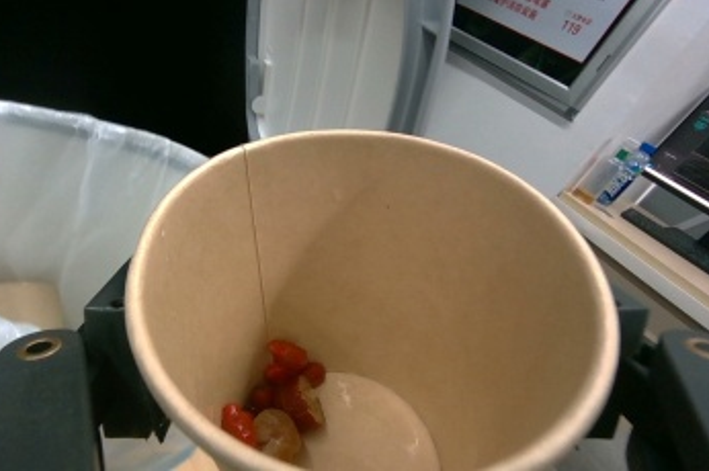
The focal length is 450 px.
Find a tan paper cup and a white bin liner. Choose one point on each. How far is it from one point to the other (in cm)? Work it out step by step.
Tan paper cup: at (357, 242), depth ≈ 12.3 cm
White bin liner: at (19, 189), depth ≈ 28.8 cm
Gap in the image plane ≈ 20.2 cm
Depth gap = 28.8 − 12.3 = 16.5 cm
Straight-line distance = √(gap in the image plane² + depth gap²) = √(20.2² + 16.5²) = 26.1 cm
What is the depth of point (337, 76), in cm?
20.5
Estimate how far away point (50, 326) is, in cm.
30.9
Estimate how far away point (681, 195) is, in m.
1.453
